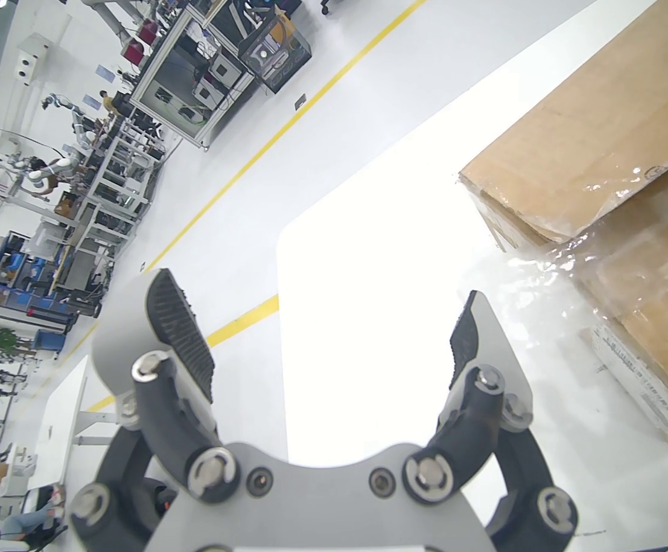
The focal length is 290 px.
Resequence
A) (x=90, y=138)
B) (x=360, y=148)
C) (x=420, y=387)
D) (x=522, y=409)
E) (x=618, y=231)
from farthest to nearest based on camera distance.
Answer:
1. (x=90, y=138)
2. (x=360, y=148)
3. (x=420, y=387)
4. (x=618, y=231)
5. (x=522, y=409)

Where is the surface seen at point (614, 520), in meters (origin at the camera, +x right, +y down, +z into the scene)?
(0.238, 0.206, 0.216)

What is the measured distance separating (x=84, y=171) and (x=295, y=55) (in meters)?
3.751

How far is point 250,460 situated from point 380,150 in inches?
66.18

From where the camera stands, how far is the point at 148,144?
4.638 m

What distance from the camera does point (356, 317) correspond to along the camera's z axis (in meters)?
0.464

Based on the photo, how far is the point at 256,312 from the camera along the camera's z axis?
173.3 cm

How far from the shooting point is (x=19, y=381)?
4.636 metres

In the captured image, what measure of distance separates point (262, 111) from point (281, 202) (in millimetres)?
1397

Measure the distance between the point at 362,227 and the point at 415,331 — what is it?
0.218 m

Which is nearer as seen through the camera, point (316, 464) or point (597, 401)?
point (597, 401)

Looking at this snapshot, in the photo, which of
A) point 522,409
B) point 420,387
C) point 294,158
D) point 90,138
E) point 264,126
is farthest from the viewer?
point 90,138

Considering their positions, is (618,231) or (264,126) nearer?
(618,231)

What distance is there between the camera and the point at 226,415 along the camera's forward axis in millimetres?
1571

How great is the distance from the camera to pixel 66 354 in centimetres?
456.1

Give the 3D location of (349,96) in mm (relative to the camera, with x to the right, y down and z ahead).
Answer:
(103, -1213, 1936)

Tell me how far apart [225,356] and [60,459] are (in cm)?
91.1

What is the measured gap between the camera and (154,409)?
6.3cm

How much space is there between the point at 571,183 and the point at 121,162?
569.8 cm

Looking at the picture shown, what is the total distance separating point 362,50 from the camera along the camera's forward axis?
204.2cm

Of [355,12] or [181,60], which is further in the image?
[181,60]

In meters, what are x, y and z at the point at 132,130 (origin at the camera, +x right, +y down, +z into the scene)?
(-3.326, -2.401, 4.509)

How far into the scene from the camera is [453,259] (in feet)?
1.309
